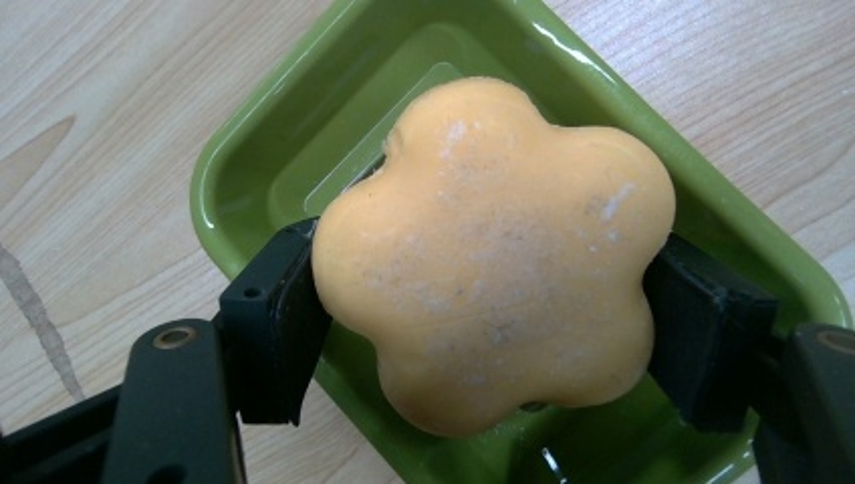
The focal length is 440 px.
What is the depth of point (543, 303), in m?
0.071
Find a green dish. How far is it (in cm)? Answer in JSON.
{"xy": [384, 47], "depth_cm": 10.8}
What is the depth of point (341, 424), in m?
0.136
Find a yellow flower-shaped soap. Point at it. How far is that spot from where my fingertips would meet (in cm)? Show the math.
Where the fingertips would meet: pixel (467, 267), depth: about 11.2 cm
Yellow flower-shaped soap: pixel (484, 249), depth: about 6.8 cm
Forward = object depth - fingertip depth = 6.8 - 11.2 = -4.4 cm
Right of the fingertips: about -0.1 cm
Down from the fingertips: about -0.5 cm
Distance = sqrt(forward^2 + right^2 + down^2) = sqrt((-4.4)^2 + (-0.1)^2 + (-0.5)^2) = 4.4 cm
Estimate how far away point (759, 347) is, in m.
0.067
